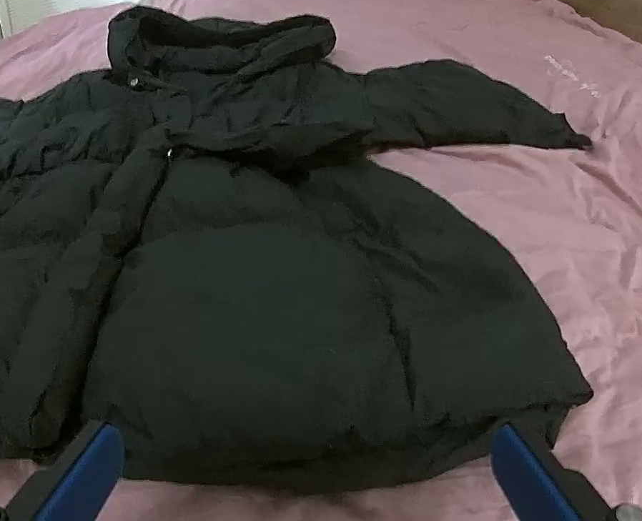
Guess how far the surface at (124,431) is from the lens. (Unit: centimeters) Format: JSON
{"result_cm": 18.4}

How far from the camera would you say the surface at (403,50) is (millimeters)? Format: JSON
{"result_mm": 818}

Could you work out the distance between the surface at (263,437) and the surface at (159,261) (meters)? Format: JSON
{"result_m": 0.135}

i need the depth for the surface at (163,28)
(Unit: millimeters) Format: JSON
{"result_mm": 671}

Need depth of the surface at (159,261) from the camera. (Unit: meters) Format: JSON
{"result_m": 0.266}

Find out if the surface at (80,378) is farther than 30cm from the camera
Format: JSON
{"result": false}

